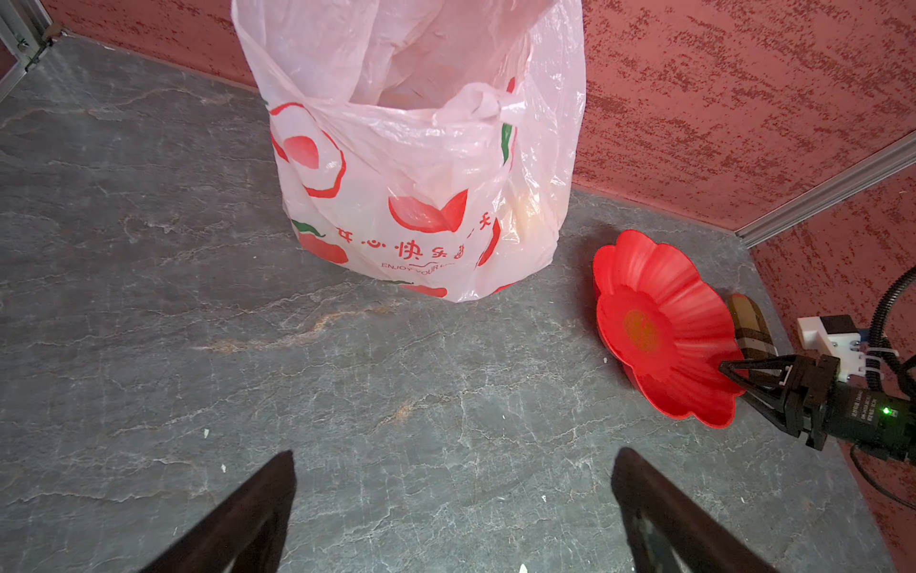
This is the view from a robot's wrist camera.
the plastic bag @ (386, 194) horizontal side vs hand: left
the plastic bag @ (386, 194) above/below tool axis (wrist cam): 5 cm up
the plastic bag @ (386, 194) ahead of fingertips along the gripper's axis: 14 cm
